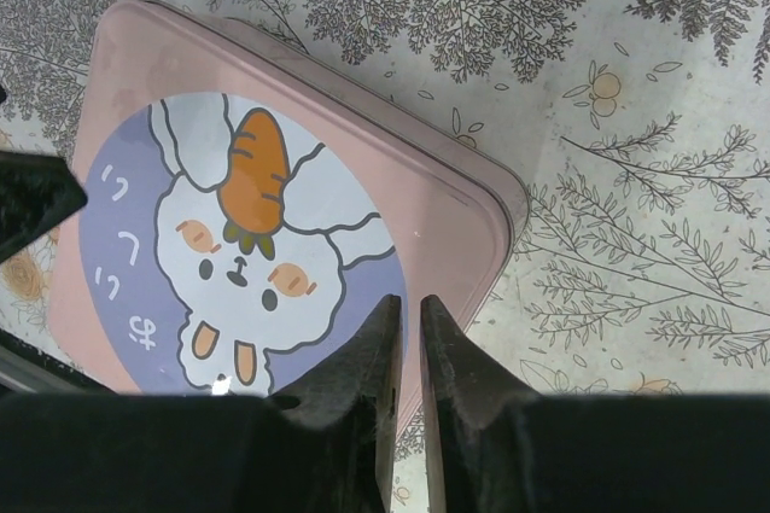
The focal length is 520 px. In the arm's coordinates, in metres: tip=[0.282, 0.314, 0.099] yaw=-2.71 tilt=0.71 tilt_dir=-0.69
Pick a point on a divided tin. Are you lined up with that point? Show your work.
Divided tin: pixel (289, 203)
Spot straight below the gripper: (445, 272)
Error right in the image: about -0.061 m
Error up in the image: about 0.020 m
Image right, in the arm's axes = (cos(yaw), sin(yaw)) = (cos(-2.71), sin(-2.71)) = (-0.908, -0.418)
Image up, in the arm's axes = (-sin(yaw), cos(yaw)) = (0.418, -0.908)
Move = error right * image right + error up * image up = -0.061 * (-0.908, -0.418) + 0.020 * (0.418, -0.908) = (0.064, 0.007) m
Target = tip + move = (0.282, 0.314) + (0.064, 0.007) = (0.346, 0.321) m
Distance to move = sqrt(0.064^2 + 0.007^2) = 0.064 m
Lined up (within 0.02 m)? 0.064 >= 0.02, so no
